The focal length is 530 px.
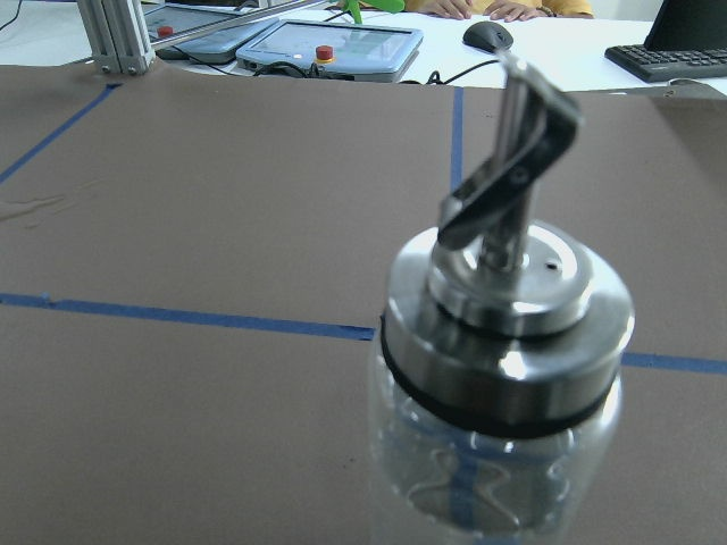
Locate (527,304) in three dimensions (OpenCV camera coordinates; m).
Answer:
(0.033, 0.007, 0.106)

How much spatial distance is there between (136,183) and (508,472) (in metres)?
0.421

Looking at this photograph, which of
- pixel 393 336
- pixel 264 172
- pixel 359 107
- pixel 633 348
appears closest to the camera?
pixel 393 336

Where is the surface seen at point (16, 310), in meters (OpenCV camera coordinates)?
(-0.224, 0.026, 0.337)

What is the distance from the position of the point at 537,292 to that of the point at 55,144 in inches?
21.14

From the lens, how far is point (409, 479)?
14.5cm

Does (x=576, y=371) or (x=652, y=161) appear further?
(x=652, y=161)

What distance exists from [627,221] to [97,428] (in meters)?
0.394

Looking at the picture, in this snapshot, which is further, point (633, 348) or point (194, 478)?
point (633, 348)

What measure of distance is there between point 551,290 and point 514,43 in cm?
106.1

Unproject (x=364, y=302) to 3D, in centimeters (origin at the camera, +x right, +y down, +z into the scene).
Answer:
(-0.1, 2.1, 34.4)

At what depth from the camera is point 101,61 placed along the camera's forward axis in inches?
24.33

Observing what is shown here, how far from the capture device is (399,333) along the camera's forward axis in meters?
0.117

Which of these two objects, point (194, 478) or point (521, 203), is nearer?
point (521, 203)

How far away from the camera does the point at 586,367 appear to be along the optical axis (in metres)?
0.106

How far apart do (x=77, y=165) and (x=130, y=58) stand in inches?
7.86

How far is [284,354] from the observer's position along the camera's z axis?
1.019ft

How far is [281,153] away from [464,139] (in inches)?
7.07

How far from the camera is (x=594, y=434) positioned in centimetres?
13.5

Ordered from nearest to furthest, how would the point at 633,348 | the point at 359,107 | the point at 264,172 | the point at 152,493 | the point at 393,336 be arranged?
the point at 393,336
the point at 152,493
the point at 633,348
the point at 264,172
the point at 359,107

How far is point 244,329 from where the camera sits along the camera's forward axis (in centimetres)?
32.6

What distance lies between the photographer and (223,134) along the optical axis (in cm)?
52.6

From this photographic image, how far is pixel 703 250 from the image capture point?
388 millimetres
